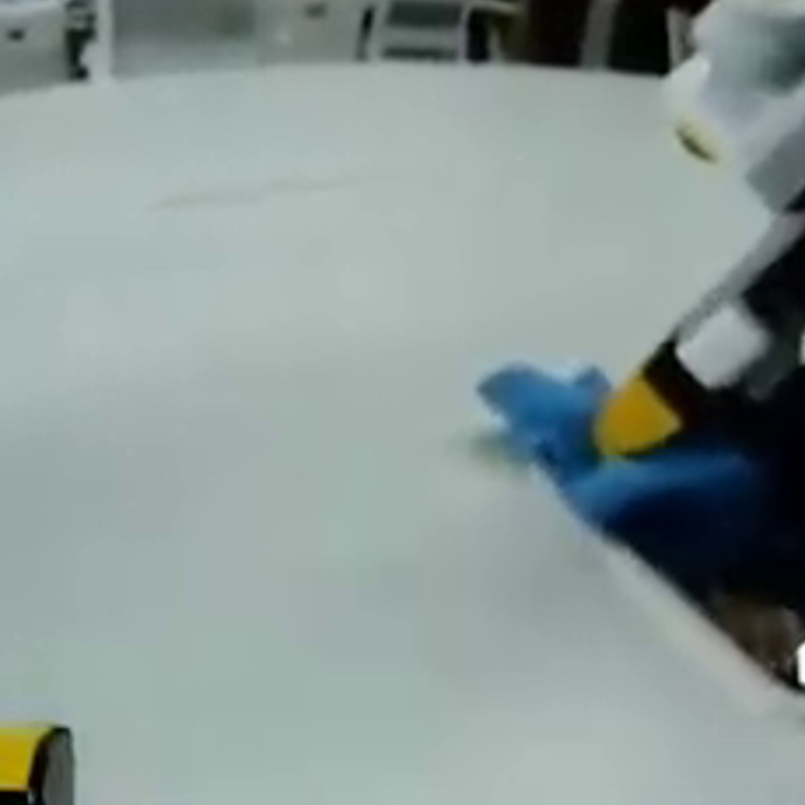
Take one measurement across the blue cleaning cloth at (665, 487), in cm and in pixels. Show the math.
True span ≈ 13.9 cm
Edges: (497, 372), (760, 552)
Span in the image = √((760 − 497)² + (552 − 372)²) = 319 px
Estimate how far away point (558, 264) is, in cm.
52.8
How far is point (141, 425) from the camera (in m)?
0.319
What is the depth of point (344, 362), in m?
0.382
